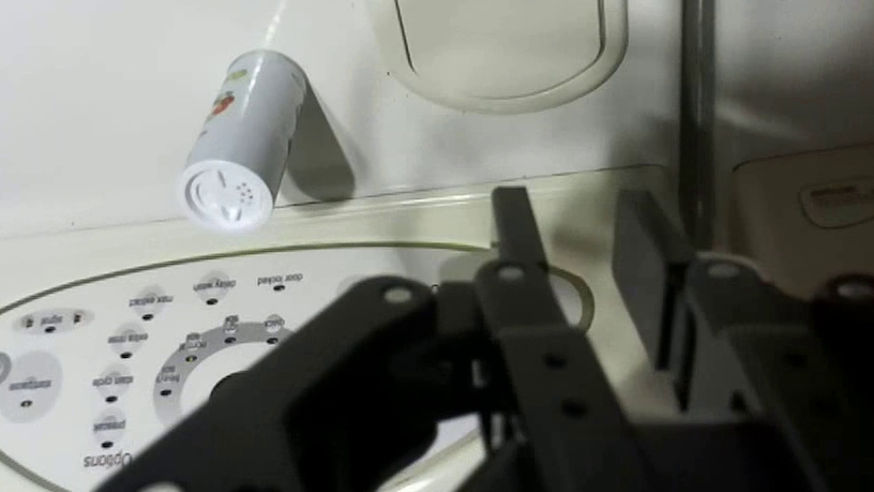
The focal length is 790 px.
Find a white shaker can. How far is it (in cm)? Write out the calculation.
Position in the image: (239, 158)
Endpoints: (202, 128), (289, 154)
Apparent span = √((289 − 202)² + (154 − 128)²) = 91 px
Real span ≈ 3.8 cm
Depth = focal length × real span ÷ apparent span = 790 × 3.8 ÷ 91 = 33.0 cm
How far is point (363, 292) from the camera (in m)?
0.120
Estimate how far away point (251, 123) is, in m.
0.340
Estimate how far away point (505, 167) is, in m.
0.428
